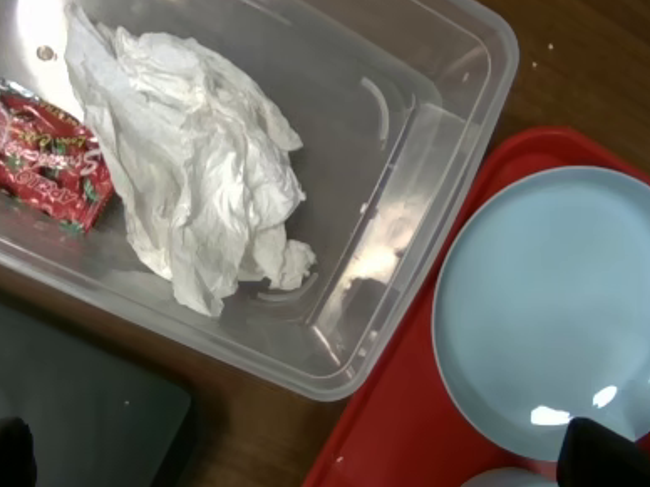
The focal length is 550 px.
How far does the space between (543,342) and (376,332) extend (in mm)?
173

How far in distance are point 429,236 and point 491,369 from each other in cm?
15.5

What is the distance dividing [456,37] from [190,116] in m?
0.136

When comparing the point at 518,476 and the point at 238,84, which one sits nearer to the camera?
the point at 238,84

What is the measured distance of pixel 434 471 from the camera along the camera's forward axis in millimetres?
353

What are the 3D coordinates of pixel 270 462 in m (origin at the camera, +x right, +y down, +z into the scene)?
(-0.034, 0.138, 0.339)

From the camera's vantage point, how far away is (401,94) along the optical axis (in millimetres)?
332

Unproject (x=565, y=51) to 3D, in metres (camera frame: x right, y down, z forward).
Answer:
(0.153, -0.123, 0.354)

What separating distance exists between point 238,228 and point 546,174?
0.612ft

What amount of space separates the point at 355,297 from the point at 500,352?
10.3 centimetres

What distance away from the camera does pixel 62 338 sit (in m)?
0.313

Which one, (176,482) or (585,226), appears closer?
(176,482)

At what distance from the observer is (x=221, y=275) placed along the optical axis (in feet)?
0.893

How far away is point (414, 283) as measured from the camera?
0.236 meters

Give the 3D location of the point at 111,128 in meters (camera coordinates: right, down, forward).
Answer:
(-0.114, -0.062, 0.287)

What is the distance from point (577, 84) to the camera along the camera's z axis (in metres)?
0.357

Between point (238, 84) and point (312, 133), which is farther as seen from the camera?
point (312, 133)

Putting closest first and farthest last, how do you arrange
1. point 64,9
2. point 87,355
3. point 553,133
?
point 64,9 < point 87,355 < point 553,133

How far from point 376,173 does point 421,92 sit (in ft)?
0.180

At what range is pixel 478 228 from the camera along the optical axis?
1.121 ft

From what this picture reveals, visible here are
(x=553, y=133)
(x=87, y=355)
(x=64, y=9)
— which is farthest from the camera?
(x=553, y=133)

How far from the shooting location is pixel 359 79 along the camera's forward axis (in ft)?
1.077

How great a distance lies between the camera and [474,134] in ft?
0.792
